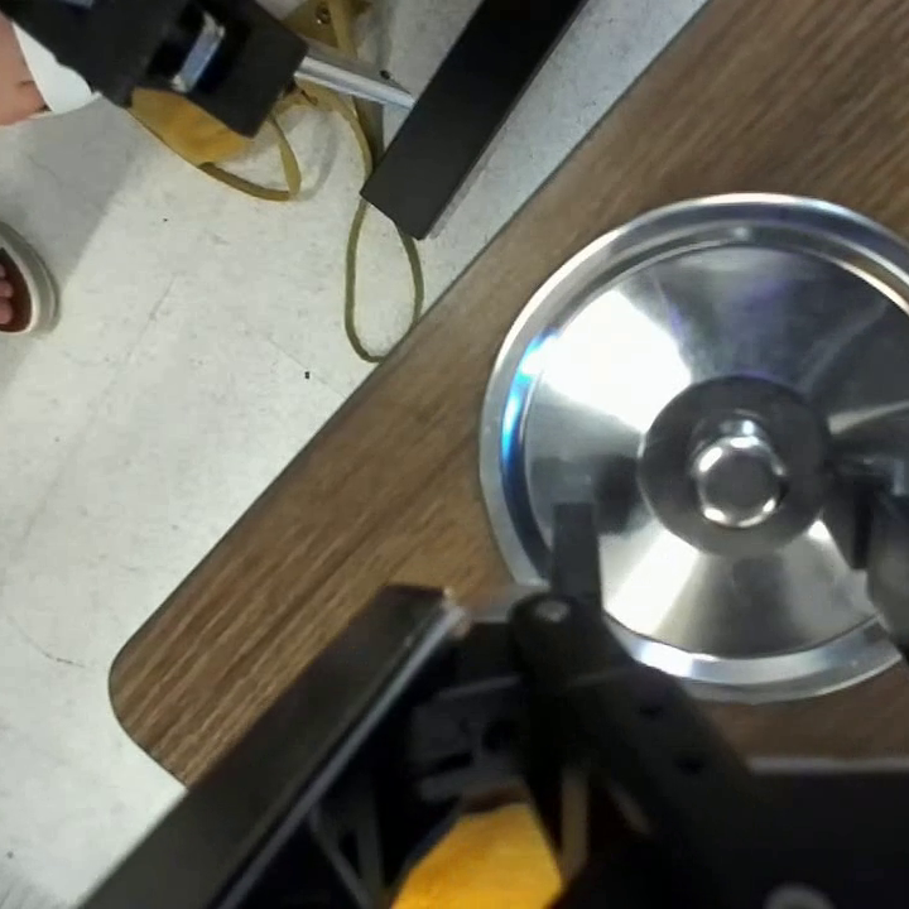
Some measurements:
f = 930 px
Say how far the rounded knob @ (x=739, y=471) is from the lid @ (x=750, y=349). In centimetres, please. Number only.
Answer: 2.3
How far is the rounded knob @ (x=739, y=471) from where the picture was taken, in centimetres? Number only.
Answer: 17.1
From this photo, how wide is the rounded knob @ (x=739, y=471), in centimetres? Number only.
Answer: 1.7
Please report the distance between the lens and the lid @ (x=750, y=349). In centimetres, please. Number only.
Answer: 17.1
